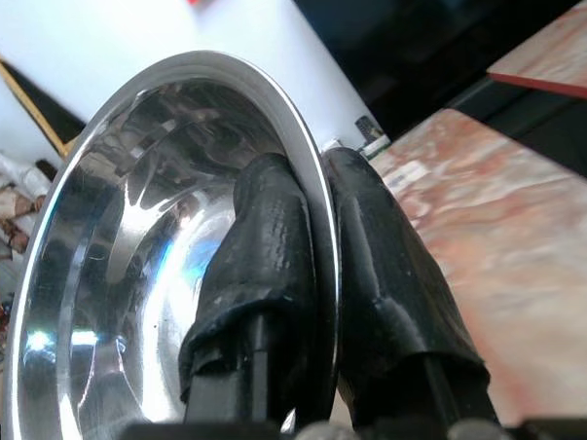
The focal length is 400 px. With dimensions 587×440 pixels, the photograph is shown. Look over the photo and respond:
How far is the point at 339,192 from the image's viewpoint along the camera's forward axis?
71 millimetres

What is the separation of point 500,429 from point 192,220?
129 mm

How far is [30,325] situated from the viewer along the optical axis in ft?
0.529

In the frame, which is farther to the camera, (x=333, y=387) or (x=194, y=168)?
(x=194, y=168)

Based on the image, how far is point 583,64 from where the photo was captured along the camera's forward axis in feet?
1.782

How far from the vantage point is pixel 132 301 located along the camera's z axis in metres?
0.167

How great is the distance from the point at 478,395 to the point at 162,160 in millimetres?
133

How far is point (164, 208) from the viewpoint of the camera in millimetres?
163

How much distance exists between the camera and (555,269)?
0.969 ft

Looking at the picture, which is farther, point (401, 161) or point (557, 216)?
point (401, 161)

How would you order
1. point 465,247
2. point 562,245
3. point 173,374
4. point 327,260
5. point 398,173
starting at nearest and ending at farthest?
point 327,260 → point 173,374 → point 562,245 → point 465,247 → point 398,173

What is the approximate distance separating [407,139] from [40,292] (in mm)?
796

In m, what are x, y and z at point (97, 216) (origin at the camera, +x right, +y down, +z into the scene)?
(-0.084, -0.002, 0.167)

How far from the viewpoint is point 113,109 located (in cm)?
13.7

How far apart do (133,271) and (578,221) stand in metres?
0.341

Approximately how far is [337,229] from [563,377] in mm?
240

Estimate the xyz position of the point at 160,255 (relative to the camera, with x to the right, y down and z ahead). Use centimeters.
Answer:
(-5.7, 1.5, 16.6)

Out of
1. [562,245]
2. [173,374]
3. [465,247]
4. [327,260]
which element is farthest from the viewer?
[465,247]

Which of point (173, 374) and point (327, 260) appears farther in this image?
point (173, 374)

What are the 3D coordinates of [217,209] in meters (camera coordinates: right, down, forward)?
(-0.030, -0.004, 0.153)

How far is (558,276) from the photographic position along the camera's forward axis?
11.35 inches

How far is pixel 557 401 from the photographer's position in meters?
0.219

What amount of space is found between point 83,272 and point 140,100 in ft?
0.272
